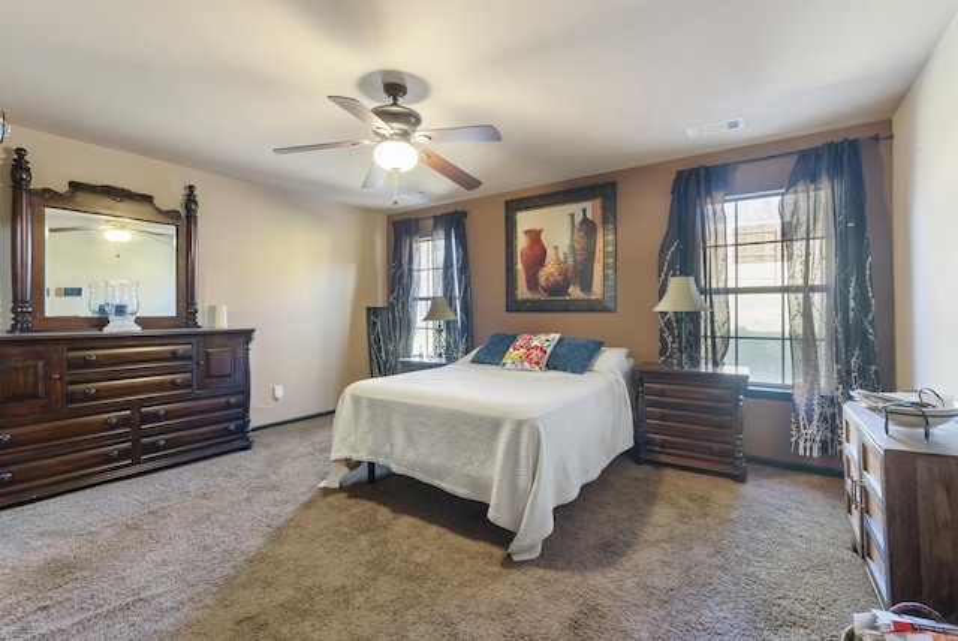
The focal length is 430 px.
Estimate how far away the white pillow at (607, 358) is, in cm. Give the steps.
Edge pixels: (594, 359), (631, 359)
Real span ≈ 28.7 cm
Apparent span = 631 - 594 = 37 px
Depth = focal length * real span / apparent span = 430 * 28.7 / 37 = 333.5 cm
